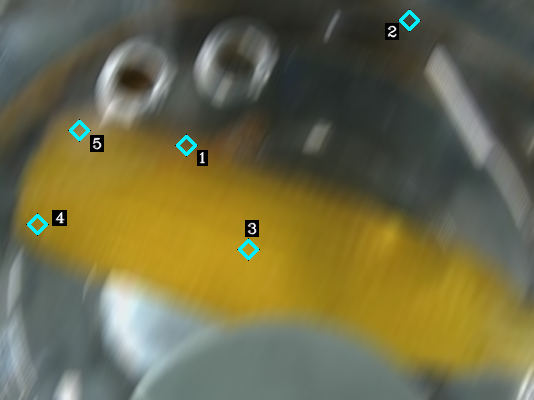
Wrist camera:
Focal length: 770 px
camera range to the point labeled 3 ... 22.6 cm
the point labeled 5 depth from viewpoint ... 22.2 cm
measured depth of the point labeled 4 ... 22.8 cm
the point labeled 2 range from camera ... 19.8 cm
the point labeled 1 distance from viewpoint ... 23.2 cm
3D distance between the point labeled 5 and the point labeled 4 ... 3.2 cm
